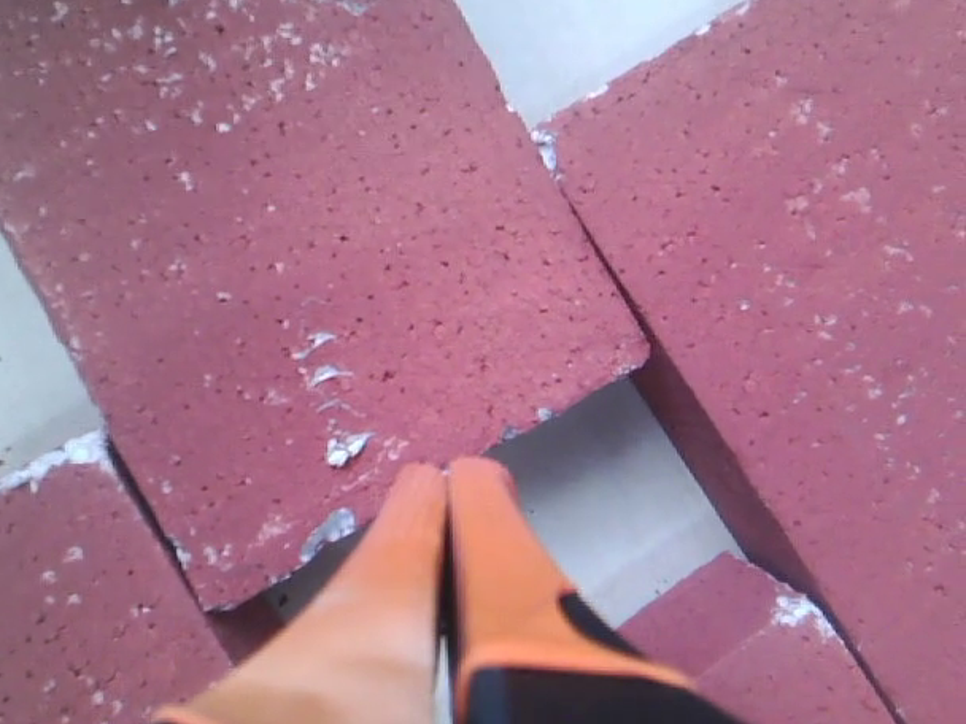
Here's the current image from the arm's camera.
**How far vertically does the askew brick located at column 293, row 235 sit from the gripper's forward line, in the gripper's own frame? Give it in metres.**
0.024 m up

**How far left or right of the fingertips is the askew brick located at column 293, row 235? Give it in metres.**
0.037 m left

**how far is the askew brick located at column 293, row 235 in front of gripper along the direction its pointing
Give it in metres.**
0.078 m

